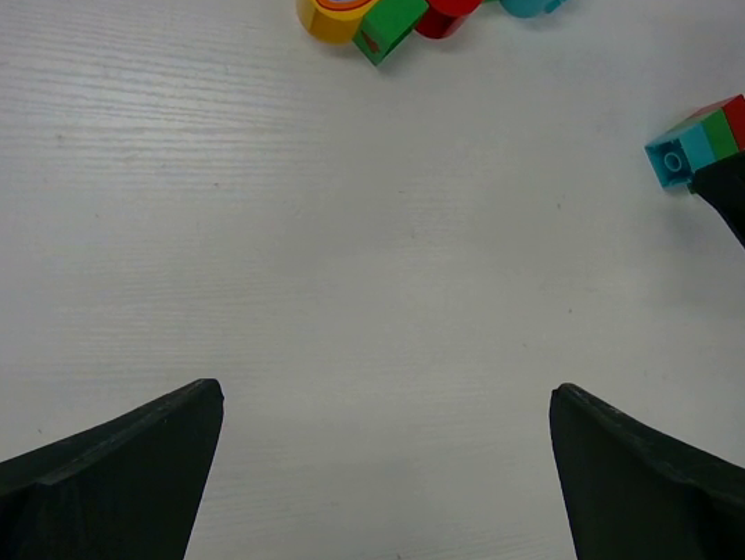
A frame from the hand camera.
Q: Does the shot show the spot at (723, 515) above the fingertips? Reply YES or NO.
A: NO
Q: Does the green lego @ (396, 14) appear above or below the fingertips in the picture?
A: Above
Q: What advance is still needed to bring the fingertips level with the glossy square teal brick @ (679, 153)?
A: Approximately 22.3 centimetres
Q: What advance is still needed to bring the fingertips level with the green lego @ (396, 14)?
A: Approximately 21.7 centimetres
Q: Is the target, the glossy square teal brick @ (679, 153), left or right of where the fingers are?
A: Right
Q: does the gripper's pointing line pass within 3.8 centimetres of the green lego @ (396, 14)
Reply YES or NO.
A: YES
